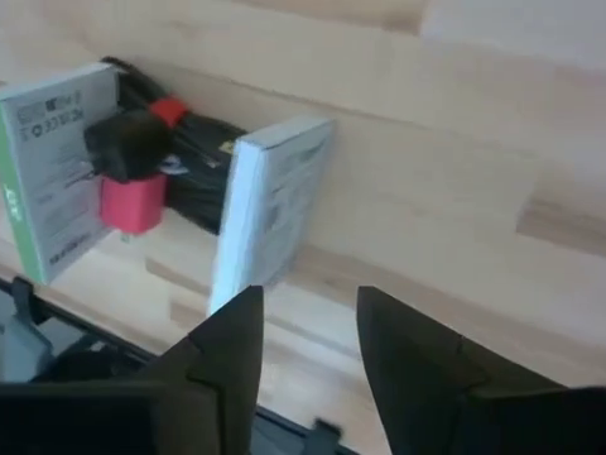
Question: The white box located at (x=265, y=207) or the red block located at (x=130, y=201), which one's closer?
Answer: the white box

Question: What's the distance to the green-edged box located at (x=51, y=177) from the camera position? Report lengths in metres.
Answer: 0.228 m

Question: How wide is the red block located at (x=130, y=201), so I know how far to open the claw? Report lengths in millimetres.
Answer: 42 mm

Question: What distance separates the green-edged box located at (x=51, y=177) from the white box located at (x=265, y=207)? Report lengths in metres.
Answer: 0.126 m

